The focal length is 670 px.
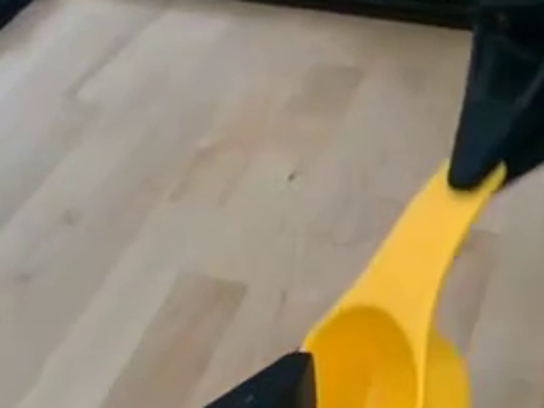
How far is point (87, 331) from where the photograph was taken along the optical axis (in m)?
0.424

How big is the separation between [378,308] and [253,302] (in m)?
0.187

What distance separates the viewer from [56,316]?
43.7 centimetres

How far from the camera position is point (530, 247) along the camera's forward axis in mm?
391

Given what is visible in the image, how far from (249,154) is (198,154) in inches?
1.51

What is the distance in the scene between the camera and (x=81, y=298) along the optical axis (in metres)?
0.443

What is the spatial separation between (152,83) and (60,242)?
0.544 feet

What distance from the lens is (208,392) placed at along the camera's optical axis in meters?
0.376

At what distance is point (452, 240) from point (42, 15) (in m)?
0.558

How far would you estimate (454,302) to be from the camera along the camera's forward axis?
37.7cm

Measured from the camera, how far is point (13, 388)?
409 millimetres

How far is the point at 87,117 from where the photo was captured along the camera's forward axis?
0.565 meters

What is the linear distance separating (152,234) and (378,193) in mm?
153

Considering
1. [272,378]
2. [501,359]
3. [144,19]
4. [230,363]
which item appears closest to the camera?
[272,378]

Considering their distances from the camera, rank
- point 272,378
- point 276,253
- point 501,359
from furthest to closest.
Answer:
point 276,253, point 501,359, point 272,378

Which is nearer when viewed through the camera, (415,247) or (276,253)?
(415,247)

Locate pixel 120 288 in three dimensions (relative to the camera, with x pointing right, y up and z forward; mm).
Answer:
(-93, -54, 441)

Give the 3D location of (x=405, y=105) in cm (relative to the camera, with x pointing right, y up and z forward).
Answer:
(10.1, 7.4, 50.1)

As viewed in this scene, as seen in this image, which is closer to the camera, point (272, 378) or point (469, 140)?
point (272, 378)

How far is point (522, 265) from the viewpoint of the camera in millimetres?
384

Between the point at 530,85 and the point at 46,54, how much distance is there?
497 mm

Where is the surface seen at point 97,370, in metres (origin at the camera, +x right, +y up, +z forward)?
(-0.099, -0.097, 0.404)

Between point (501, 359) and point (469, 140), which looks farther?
point (501, 359)
